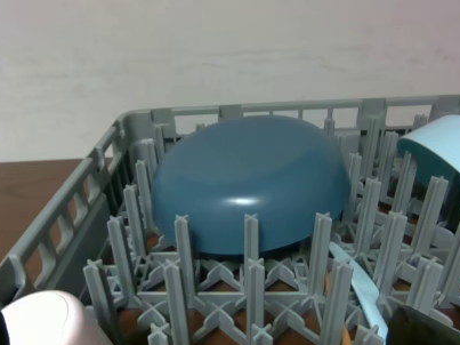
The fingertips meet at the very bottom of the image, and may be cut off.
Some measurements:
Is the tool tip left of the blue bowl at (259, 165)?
yep
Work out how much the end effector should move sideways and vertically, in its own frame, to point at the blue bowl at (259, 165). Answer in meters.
0.051 to the right and 0.031 down
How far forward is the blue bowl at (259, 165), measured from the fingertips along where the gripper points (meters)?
0.232
